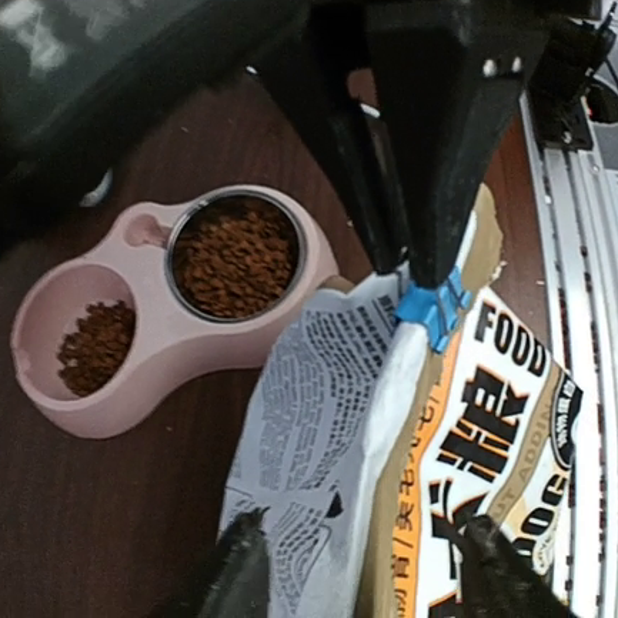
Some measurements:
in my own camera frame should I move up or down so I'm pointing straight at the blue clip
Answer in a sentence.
Shift up, then it points at the blue clip.

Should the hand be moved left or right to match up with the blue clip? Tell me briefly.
Right, I think.

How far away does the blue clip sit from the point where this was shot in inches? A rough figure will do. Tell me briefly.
About 6 inches from the camera.

